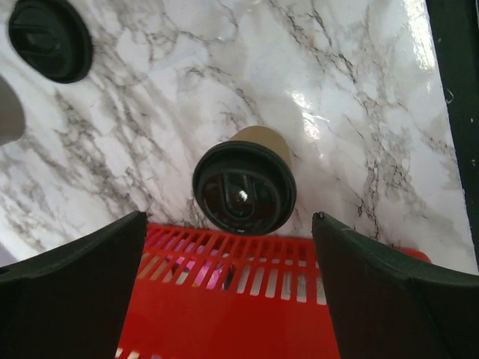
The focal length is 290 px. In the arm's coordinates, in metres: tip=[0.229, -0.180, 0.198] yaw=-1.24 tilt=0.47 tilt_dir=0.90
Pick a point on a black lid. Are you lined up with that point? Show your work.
Black lid: at (243, 182)
Where the gripper would land: (265, 152)
Gap right in the picture ≈ -0.013 m
Gap up in the picture ≈ -0.021 m
Picture right, in the arm's axes = (cos(yaw), sin(yaw)) = (cos(-1.24), sin(-1.24)) = (0.325, -0.946)
Picture up, in the arm's axes = (-sin(yaw), cos(yaw)) = (0.946, 0.325)
Move = gap right × picture right + gap up × picture up = -0.013 × (0.325, -0.946) + (-0.021) × (0.946, 0.325) = (-0.024, 0.005) m
New position = tip + move = (0.229, -0.180) + (-0.024, 0.005) = (0.205, -0.175) m
Length of the move = √((-0.024)² + 0.005²) = 0.025 m
Lined up (within 0.02 m)? 0.025 ≥ 0.02, so no
